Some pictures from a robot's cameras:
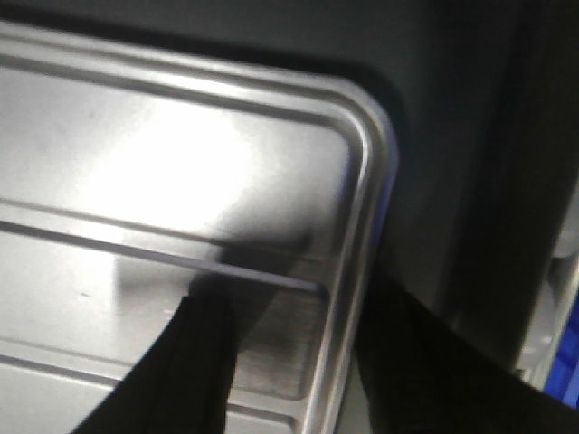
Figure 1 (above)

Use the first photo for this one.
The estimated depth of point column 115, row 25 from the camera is 0.095 m.
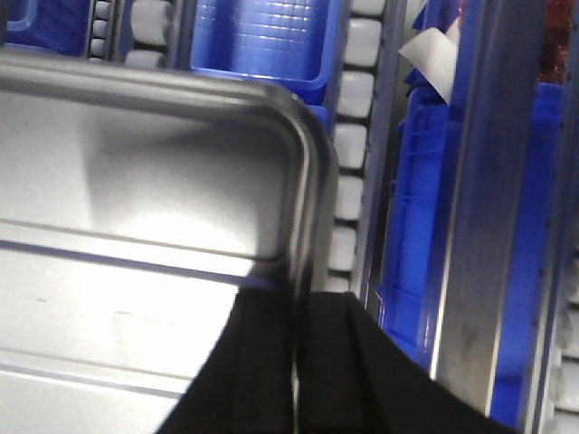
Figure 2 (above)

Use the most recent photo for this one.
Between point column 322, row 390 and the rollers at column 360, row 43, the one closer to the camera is point column 322, row 390.
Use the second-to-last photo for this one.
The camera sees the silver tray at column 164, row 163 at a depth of 0.102 m.
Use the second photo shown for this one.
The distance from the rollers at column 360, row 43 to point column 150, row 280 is 0.239 m.
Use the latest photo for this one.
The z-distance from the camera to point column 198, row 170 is 0.126 m.
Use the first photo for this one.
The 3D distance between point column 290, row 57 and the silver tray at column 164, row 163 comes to 0.037 m.
